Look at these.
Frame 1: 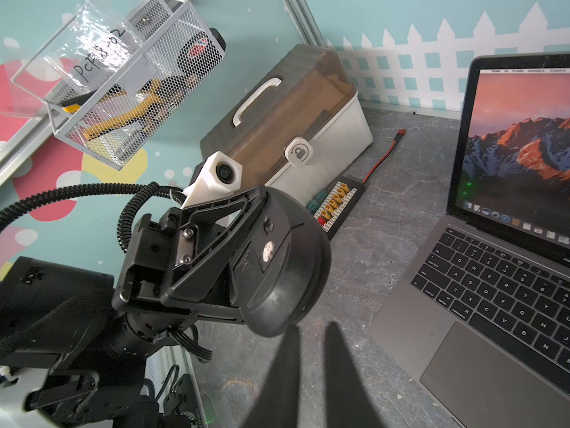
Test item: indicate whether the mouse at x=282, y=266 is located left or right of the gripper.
With respect to the fingers, the mouse at x=282, y=266 is located on the left.
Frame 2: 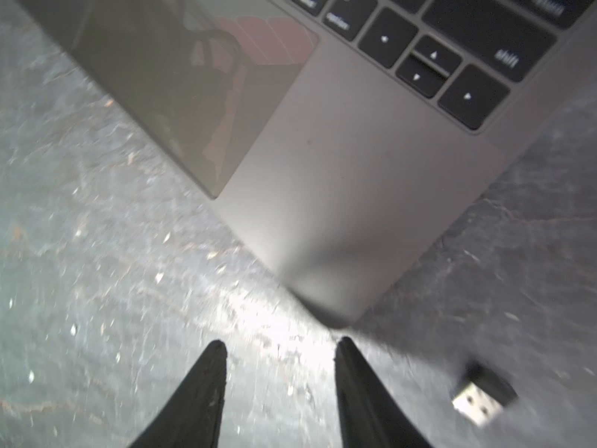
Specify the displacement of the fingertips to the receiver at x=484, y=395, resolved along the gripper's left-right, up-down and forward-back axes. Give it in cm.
Relative to the gripper's fingertips, the receiver at x=484, y=395 is positioned 8.3 centimeters to the right, 1.9 centimeters down and 0.1 centimeters back.
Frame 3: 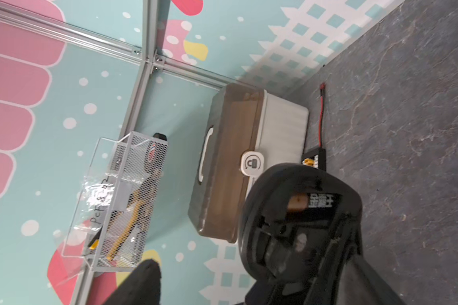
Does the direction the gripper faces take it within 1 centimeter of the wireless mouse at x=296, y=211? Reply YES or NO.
NO
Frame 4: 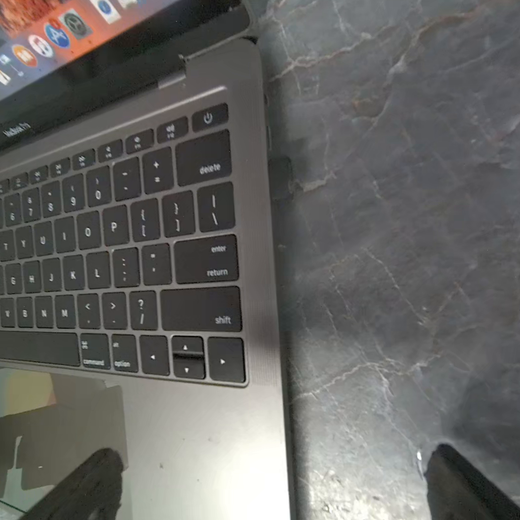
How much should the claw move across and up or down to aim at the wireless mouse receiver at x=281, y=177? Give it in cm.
To face the wireless mouse receiver at x=281, y=177 head-on, the hand should translate 0.2 centimeters to the right and 6.6 centimeters up.
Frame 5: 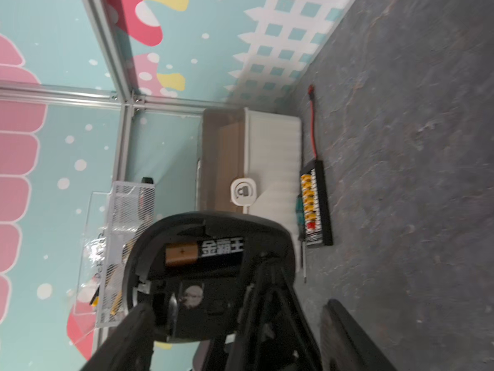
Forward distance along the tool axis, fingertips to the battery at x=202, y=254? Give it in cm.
In the gripper's forward direction, the gap from the tips to the battery at x=202, y=254 measures 4.3 centimeters.
